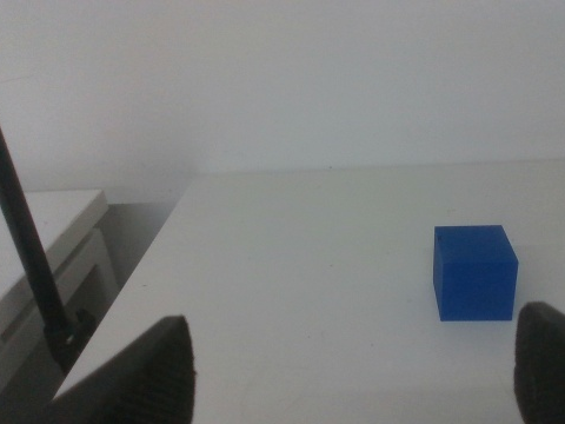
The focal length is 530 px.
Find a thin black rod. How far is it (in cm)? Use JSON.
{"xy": [28, 239], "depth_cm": 43.4}
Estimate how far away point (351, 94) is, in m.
0.610
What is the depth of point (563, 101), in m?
0.607
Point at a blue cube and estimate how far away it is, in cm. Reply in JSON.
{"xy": [476, 264], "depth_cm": 36.3}
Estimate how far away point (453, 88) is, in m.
0.603
